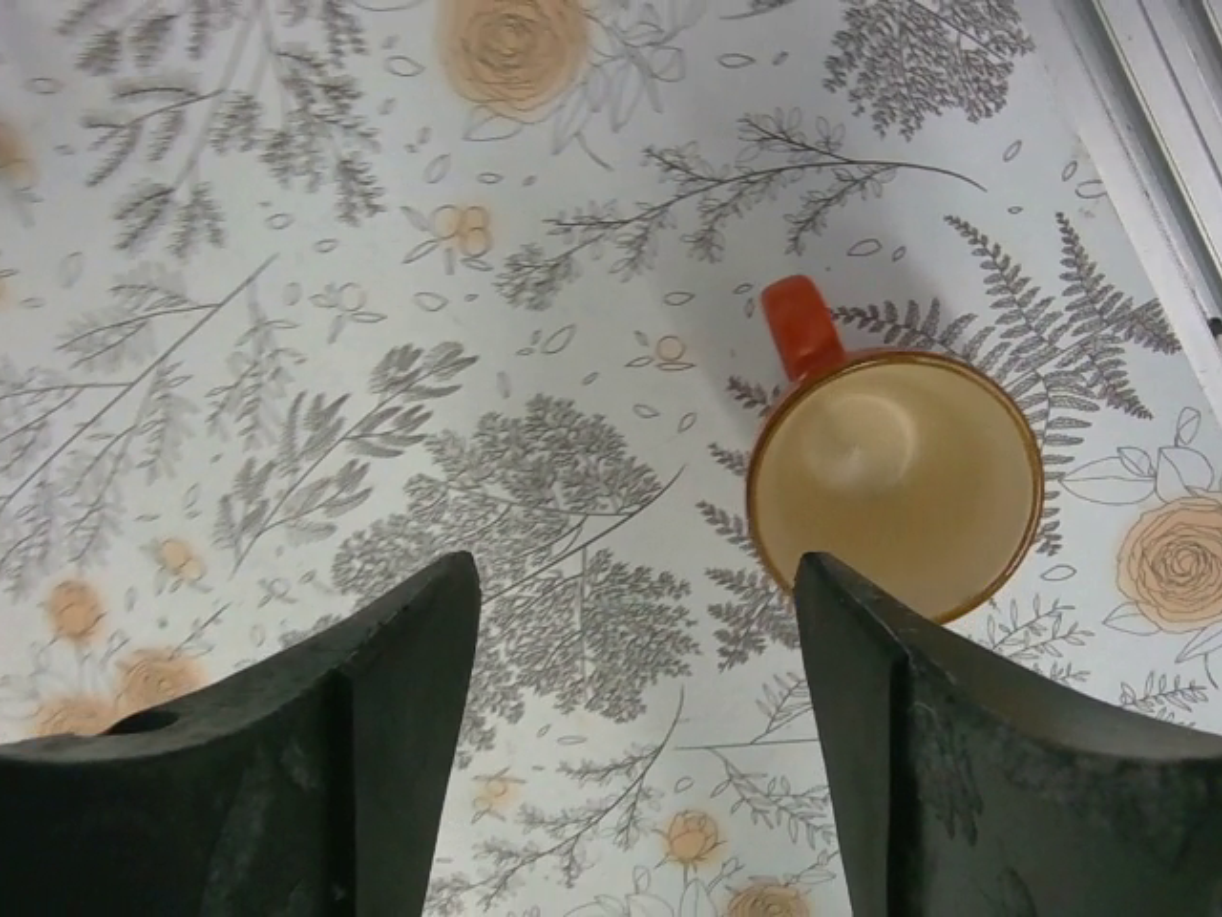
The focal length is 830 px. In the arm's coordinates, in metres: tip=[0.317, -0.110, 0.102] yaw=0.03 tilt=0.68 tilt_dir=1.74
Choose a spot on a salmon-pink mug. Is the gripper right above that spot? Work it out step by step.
Salmon-pink mug: pixel (892, 482)
Going straight down, the gripper lands at: (676, 463)
Error right in the picture: about 0.061 m
Error up in the picture: about -0.003 m
Picture right, in the arm's axes = (cos(yaw), sin(yaw)) = (cos(0.03), sin(0.03)) = (1.000, 0.030)
Picture up, in the arm's axes = (-sin(yaw), cos(yaw)) = (-0.030, 1.000)
Move = error right * picture right + error up * picture up = 0.061 * (1.000, 0.030) + (-0.003) * (-0.030, 1.000) = (0.061, -0.001) m
Target = tip + move = (0.317, -0.110) + (0.061, -0.001) = (0.378, -0.111) m
Length of the move = sqrt(0.061^2 + (-0.001)^2) = 0.061 m
Lined up (within 0.02 m)? 0.061 >= 0.02, so no
